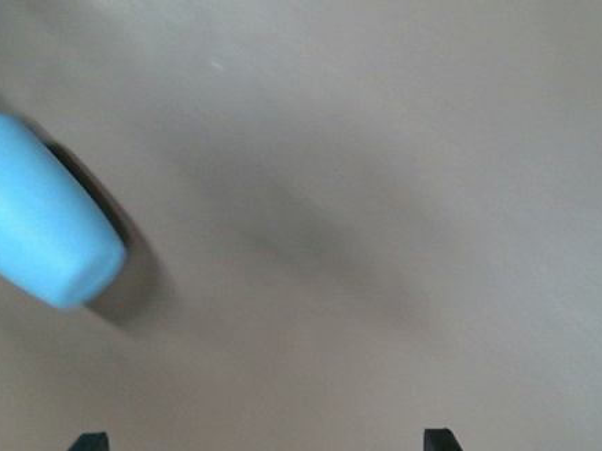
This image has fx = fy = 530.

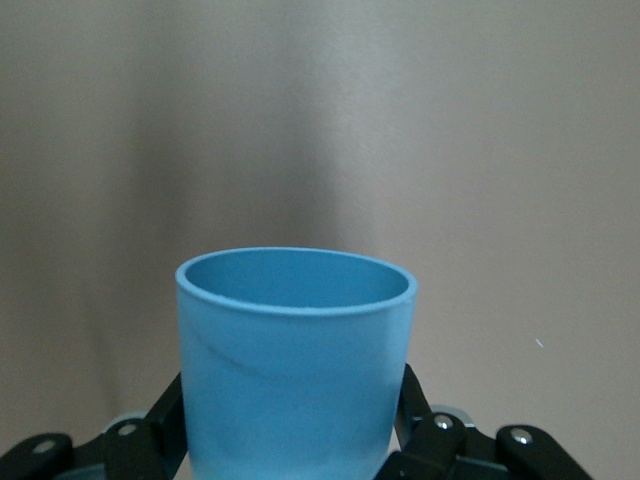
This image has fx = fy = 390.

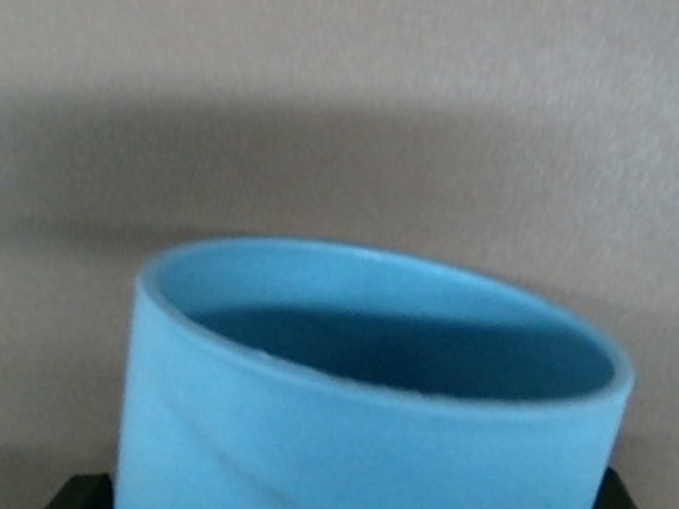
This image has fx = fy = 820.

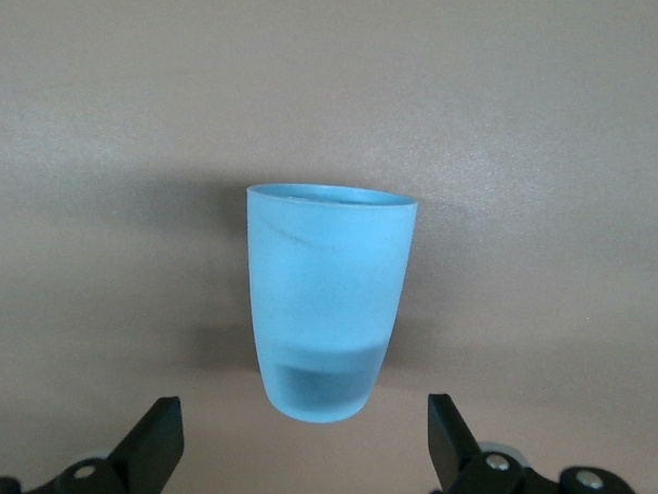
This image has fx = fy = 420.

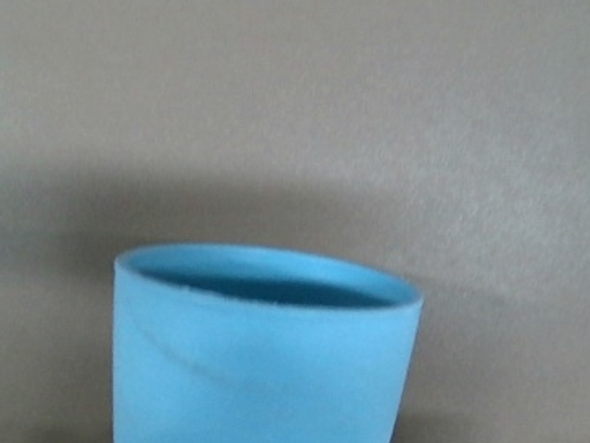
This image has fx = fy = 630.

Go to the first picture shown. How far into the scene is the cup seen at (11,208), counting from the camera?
It's about 284 mm away.

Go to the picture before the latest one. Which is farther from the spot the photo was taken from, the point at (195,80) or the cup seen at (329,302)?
The point at (195,80) is the more distant one.

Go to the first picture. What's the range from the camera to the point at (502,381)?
Approximately 279 mm.

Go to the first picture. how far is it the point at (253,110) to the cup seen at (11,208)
Roughly 143 mm in a straight line.

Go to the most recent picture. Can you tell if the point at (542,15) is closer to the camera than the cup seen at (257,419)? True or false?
false

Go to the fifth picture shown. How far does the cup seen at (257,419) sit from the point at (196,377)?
Approximately 16 mm.

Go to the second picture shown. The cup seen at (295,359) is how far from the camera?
Approximately 99 mm.

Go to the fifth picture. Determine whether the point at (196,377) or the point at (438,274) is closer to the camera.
The point at (196,377) is in front.

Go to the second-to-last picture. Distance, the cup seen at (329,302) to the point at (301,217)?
About 36 mm, straight-line.

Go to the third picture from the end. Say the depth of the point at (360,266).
Somewhere near 159 mm.

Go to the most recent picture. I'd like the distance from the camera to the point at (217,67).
Somewhere near 196 mm.

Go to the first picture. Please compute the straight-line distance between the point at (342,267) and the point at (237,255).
My estimate is 64 mm.

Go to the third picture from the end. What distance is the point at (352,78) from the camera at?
I'd estimate 163 mm.

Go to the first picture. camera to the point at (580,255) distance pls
Roughly 269 mm.

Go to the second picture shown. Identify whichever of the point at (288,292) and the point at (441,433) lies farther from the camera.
The point at (288,292) lies farther out.

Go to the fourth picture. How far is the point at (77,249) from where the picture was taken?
Depth: 243 mm.

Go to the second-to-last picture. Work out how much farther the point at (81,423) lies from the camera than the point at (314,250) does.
The point at (81,423) sits 92 mm further back.

